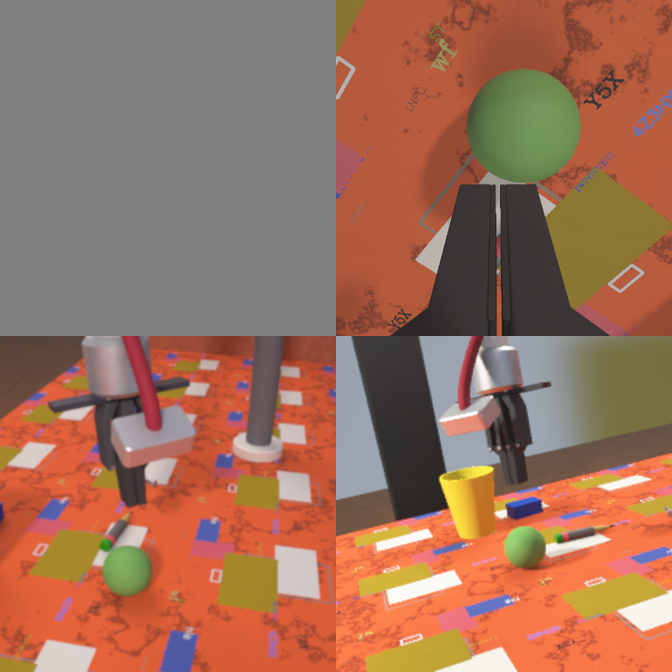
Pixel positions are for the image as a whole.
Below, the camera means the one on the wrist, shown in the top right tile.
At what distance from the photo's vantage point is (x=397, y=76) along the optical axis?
0.205m

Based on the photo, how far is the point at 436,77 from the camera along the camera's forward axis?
0.204m

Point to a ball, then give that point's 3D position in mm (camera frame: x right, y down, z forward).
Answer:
(523, 126), at (8, -18, 156)

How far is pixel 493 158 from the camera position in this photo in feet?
0.544

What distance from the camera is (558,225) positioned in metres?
0.241

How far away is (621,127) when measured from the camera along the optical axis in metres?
0.211

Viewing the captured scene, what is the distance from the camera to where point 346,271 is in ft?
0.879

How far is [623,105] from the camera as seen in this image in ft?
0.674

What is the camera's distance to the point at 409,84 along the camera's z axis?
0.206 meters
